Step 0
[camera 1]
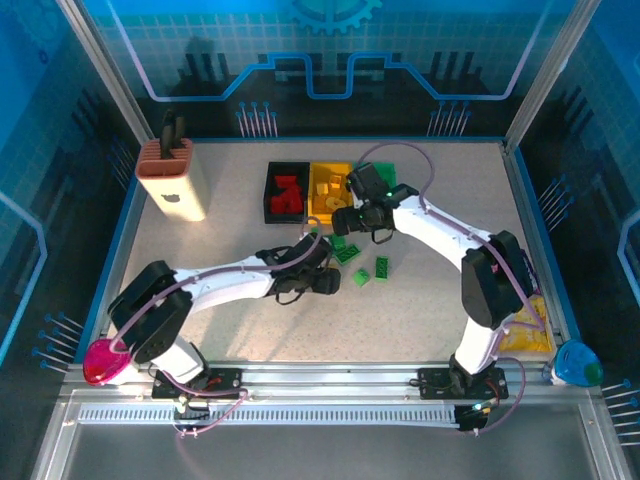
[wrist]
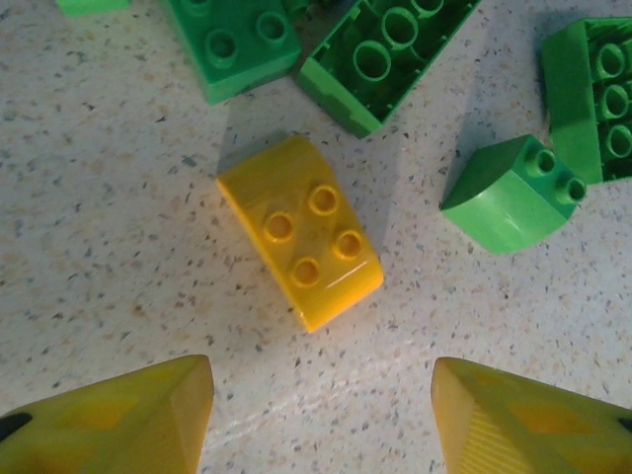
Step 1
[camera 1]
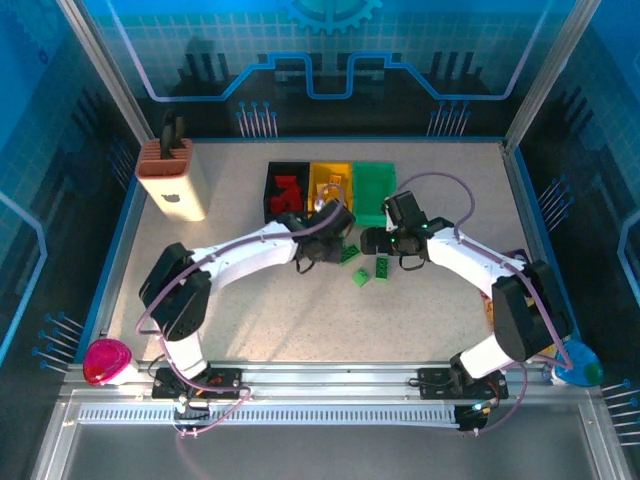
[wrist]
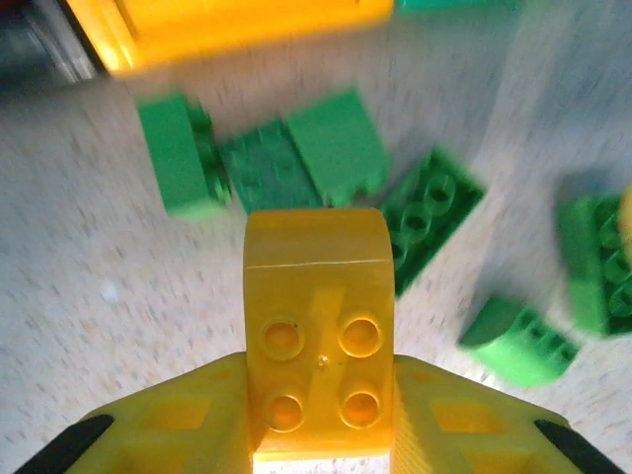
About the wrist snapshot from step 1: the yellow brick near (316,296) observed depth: 0.080m.
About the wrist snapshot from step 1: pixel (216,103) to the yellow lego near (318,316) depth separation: 0.105m.
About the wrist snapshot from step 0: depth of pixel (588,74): 0.145m.
